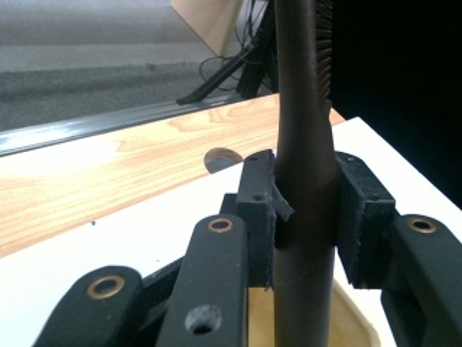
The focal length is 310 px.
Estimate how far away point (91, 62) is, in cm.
135.0
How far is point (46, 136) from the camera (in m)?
1.041
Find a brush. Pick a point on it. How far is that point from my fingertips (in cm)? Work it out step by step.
Where the fingertips would meet: at (296, 179), depth ≈ 11.2 cm
Brush: at (306, 165), depth ≈ 8.8 cm
Forward = object depth − fingertip depth = 8.8 − 11.2 = -2.4 cm
Right of the fingertips ≈ 0.1 cm
Down from the fingertips ≈ -0.4 cm
Straight-line distance = √(forward² + right² + down²) = √((-2.4)² + 0.1² + (-0.4)²) = 2.4 cm
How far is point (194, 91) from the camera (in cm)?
143.4
